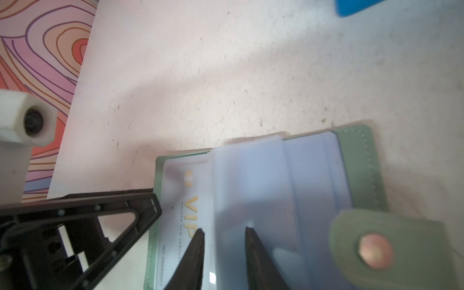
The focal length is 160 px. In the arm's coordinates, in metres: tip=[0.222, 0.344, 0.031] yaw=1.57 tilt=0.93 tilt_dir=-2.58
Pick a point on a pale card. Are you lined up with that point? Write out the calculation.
Pale card: at (185, 201)
Where the gripper would land, going straight down: (230, 233)
Offset right in the image ≈ -0.041 m
Offset up in the image ≈ 0.018 m
Image right, in the arm's axes = (cos(yaw), sin(yaw)) = (cos(1.57), sin(1.57)) = (0.001, 1.000)
Image up, in the arm's axes = (-sin(yaw), cos(yaw)) = (-1.000, 0.001)
Move = offset right × image right + offset up × image up = -0.041 × (0.001, 1.000) + 0.018 × (-1.000, 0.001) = (-0.018, -0.041) m
New position = tip + move = (0.222, 0.344) + (-0.018, -0.041) = (0.204, 0.303) m
Distance to move = √((-0.018)² + (-0.041)²) = 0.045 m
Lined up (within 0.02 m)? 0.045 ≥ 0.02, so no
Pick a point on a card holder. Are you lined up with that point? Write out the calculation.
Card holder: at (359, 161)
Where the gripper would land, going straight down: (230, 233)
Offset right in the image ≈ 0.071 m
Offset up in the image ≈ 0.036 m
Image right, in the arm's axes = (cos(yaw), sin(yaw)) = (cos(1.57), sin(1.57)) = (0.001, 1.000)
Image up, in the arm's axes = (-sin(yaw), cos(yaw)) = (-1.000, 0.001)
Move = offset right × image right + offset up × image up = 0.071 × (0.001, 1.000) + 0.036 × (-1.000, 0.001) = (-0.036, 0.071) m
New position = tip + move = (0.222, 0.344) + (-0.036, 0.071) = (0.186, 0.415) m
Distance to move = √((-0.036)² + 0.071²) = 0.080 m
Lined up (within 0.02 m)? 0.080 ≥ 0.02, so no
